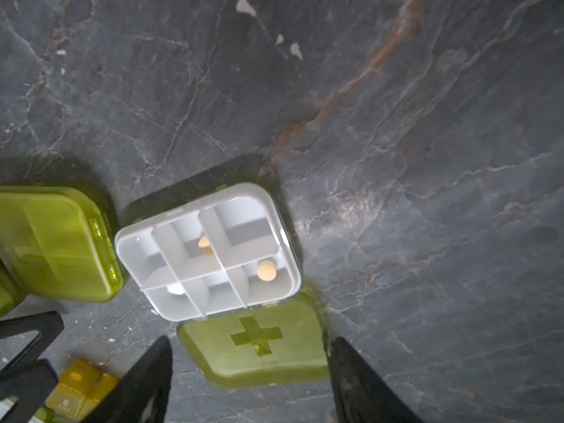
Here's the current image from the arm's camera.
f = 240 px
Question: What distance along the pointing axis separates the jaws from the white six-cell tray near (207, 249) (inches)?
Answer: 2.0 inches

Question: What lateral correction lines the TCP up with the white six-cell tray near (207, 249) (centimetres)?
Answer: left: 2.8 centimetres

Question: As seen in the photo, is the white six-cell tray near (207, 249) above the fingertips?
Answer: yes

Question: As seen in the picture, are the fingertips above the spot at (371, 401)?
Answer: yes

